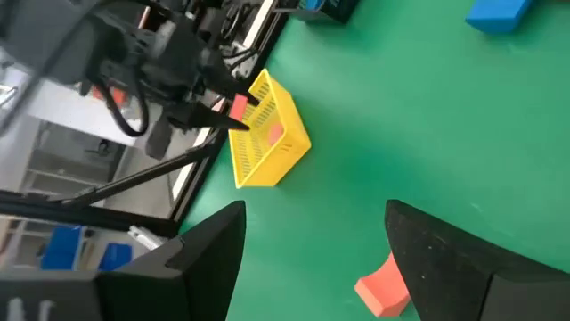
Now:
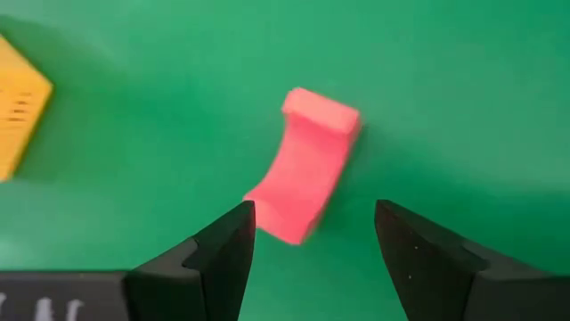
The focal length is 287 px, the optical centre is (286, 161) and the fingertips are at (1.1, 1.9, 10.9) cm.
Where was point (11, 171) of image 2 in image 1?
[276, 182]
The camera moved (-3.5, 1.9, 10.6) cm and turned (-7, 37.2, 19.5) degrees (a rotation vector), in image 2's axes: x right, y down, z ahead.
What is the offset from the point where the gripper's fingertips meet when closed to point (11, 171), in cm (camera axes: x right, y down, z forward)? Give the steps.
Same point in image 1: (276, 182)
Lens distortion: too large to triangulate
Depth ≈ 22.2 cm
Right of the camera ≈ -21.6 cm
Down from the camera ≈ 0.8 cm
From the fingertips = (right, down, depth) - fingertips = (-21.6, 0.8, 22.2) - (1.1, 1.9, 10.9) = (-22.7, -1.1, 11.3) cm
If I closed now, would that point be between the fingertips? no
